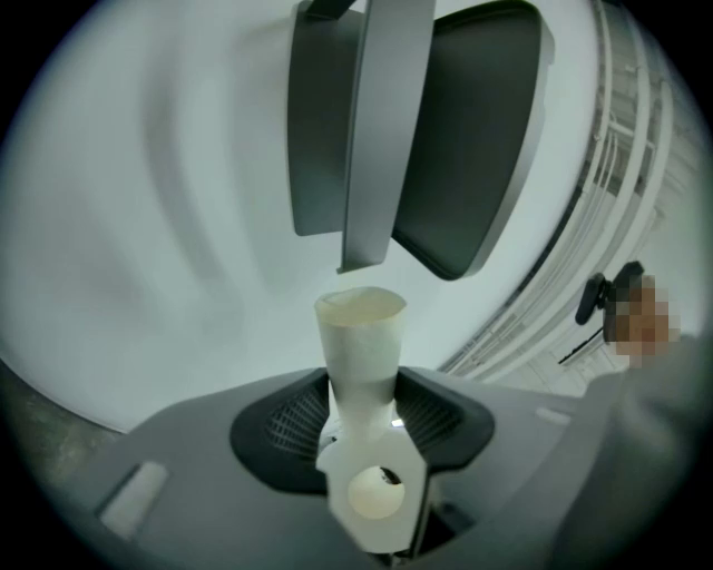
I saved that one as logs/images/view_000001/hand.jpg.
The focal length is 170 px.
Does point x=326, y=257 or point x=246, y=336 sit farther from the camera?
Point x=246, y=336 is farther.

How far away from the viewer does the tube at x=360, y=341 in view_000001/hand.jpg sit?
Depth: 3.1 in.

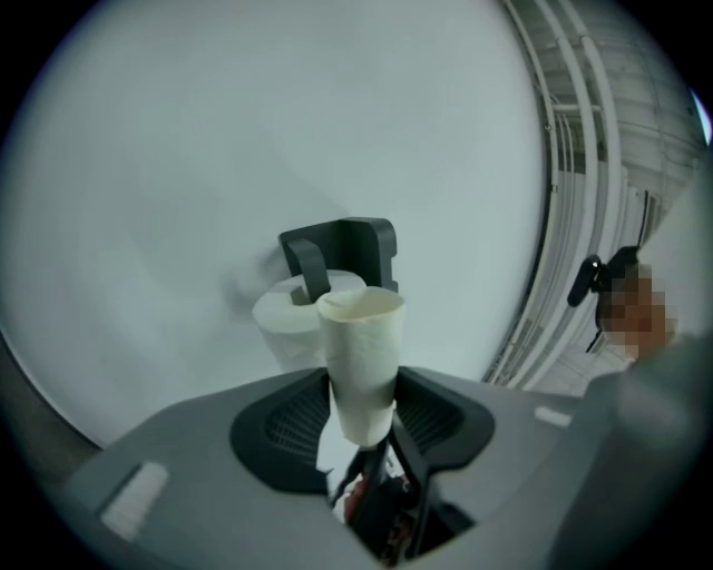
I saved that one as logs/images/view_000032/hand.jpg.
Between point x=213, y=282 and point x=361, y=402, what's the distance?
7.7 in or so.

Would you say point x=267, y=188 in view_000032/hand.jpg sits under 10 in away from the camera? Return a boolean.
True

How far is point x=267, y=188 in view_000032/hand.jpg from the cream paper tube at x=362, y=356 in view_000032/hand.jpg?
I'd say 7.3 in.

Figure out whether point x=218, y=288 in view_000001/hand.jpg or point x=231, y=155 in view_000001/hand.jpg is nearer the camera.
Point x=231, y=155 in view_000001/hand.jpg sits closer.

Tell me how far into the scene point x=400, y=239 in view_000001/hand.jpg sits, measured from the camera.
I'd say 5.2 in.

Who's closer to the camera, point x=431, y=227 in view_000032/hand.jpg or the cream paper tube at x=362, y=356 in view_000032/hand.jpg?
The cream paper tube at x=362, y=356 in view_000032/hand.jpg, by the look of it.

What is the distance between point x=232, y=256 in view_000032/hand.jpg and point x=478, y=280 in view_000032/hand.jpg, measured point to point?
It's about 18.8 in.

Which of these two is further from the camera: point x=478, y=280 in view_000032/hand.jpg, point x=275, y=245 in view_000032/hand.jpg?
Point x=478, y=280 in view_000032/hand.jpg is further away.

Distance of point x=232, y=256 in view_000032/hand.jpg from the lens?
About 6.3 in.

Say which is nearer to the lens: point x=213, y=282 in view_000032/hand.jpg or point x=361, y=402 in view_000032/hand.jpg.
I'd say point x=361, y=402 in view_000032/hand.jpg.

